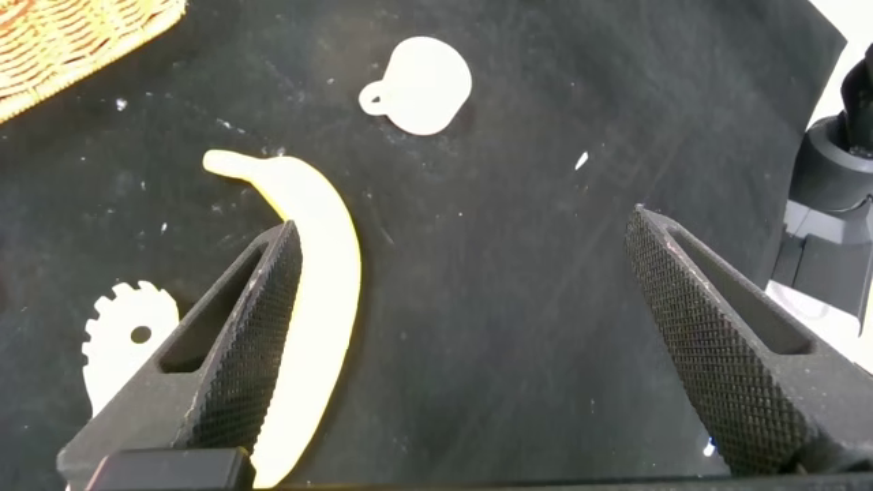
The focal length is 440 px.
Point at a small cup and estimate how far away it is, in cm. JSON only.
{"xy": [419, 94], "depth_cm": 27.9}
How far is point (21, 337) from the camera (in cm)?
20.4
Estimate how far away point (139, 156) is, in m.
0.25
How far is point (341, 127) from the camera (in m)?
0.29
